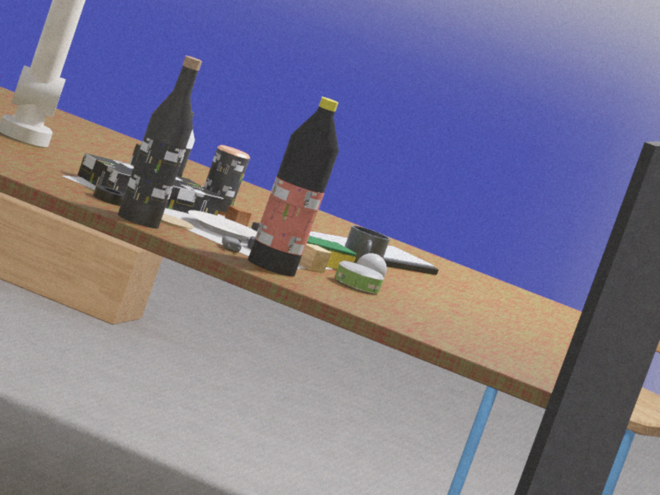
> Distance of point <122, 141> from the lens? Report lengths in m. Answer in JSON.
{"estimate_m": 5.41}
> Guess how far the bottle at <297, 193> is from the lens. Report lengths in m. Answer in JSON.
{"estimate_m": 4.36}
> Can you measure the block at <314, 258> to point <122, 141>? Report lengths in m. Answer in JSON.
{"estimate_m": 0.99}
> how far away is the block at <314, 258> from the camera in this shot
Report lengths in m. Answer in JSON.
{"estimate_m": 4.54}
